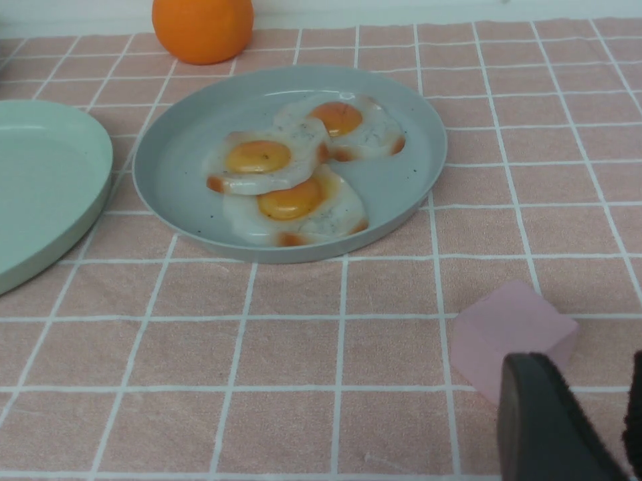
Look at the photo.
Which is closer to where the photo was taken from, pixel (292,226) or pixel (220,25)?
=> Pixel (292,226).
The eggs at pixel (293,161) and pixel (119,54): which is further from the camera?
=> Pixel (119,54).
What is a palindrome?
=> A palindrome is a word or phrase that reads the same forwards and backwards, such as "level".
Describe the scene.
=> A grey plate holding three fried eggs, which look like toys, sits on a brownish-pink tiled surface with pale grout lines. A pale green dish is at the left, an orange round object is behind the plate, and a pink block lies at the lower right. Dark gripper fingers reach in from the bottom right corner.
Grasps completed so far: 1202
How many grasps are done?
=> 1202 grasps
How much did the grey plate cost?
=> The photo can't tell me what the plate cost.
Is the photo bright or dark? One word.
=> Bright
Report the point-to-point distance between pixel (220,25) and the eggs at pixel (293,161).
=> 16.7 centimetres.
